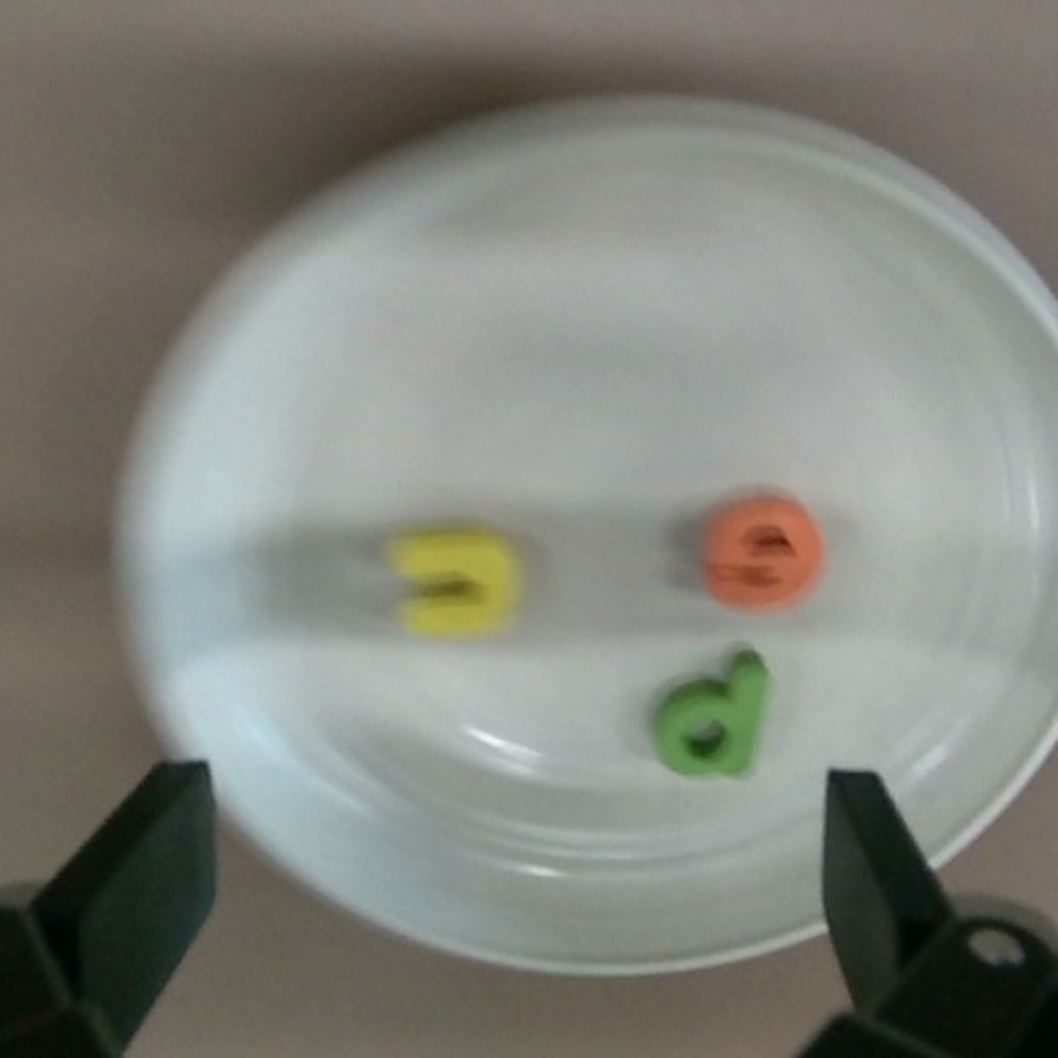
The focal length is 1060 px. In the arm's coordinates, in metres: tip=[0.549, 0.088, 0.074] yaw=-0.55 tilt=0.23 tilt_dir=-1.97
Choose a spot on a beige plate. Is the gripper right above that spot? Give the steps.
Beige plate: at (945, 325)
Where the gripper would land: (531, 566)
Offset right in the image ≈ 0.085 m
Offset up in the image ≈ 0.054 m
Image right, in the arm's axes = (cos(yaw), sin(yaw)) = (cos(-0.55), sin(-0.55)) = (0.853, -0.523)
Image up, in the arm's axes = (-sin(yaw), cos(yaw)) = (0.523, 0.853)
Move = offset right × image right + offset up × image up = 0.085 × (0.853, -0.523) + 0.054 × (0.523, 0.853) = (0.101, 0.002) m
Goal = tip + move = (0.549, 0.088) + (0.101, 0.002) = (0.650, 0.090) m
Distance to move = √(0.101² + 0.002²) = 0.101 m
Lined up (within 0.02 m)? 0.101 ≥ 0.02, so no
